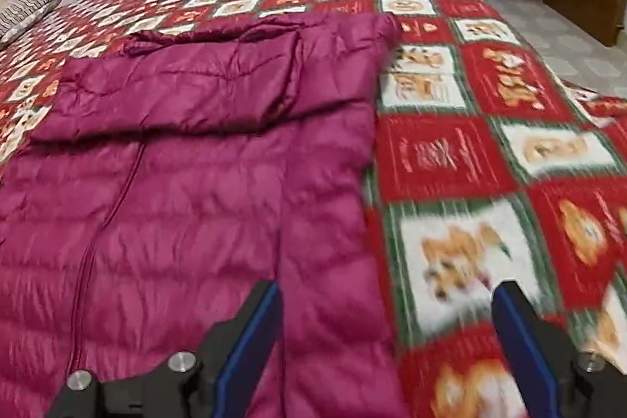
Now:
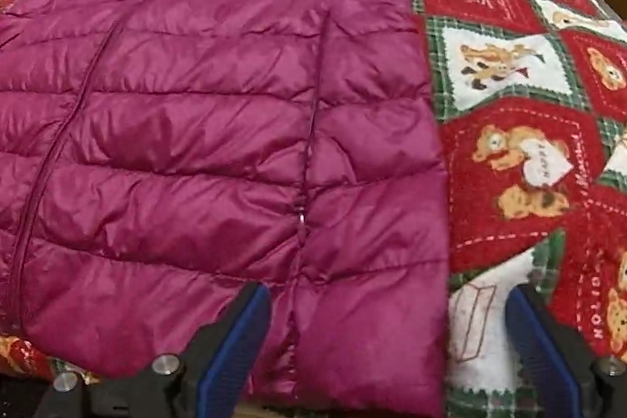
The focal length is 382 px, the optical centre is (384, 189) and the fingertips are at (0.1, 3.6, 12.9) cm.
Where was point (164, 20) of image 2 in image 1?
[126, 257]
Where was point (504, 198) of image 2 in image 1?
out of view
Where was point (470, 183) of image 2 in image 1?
out of view
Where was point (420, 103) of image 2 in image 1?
[379, 351]
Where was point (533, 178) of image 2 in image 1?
out of view
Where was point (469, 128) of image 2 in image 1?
[431, 364]
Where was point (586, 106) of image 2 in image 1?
[556, 306]
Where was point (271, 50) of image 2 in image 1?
[231, 300]
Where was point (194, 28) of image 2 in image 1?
[155, 269]
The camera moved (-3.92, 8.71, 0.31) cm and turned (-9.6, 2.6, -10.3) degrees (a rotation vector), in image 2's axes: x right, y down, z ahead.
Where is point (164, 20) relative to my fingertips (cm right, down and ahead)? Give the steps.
Match in image 1: (126, 257)
Lens distortion: too large to triangulate
Depth ≈ 19.6 cm
Right of the camera ≈ -14.1 cm
Down from the camera ≈ -10.7 cm
Offset = (right, down, depth) - fingertips = (-14.1, -10.7, 19.6) - (0.1, 3.6, 12.9) = (-14.2, -14.3, 6.7) cm
Between the fingers? no
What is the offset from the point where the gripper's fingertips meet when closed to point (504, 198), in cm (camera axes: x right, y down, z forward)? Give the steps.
Match in image 1: out of view, so can't triangulate
Depth ≈ 14.0 cm
Right of the camera ≈ 4.6 cm
Down from the camera ≈ 0.4 cm
Offset = (right, down, depth) - fingertips = (4.6, 0.4, 14.0) - (0.1, 3.6, 12.9) = (4.5, -3.2, 1.1) cm
Between the fingers? no
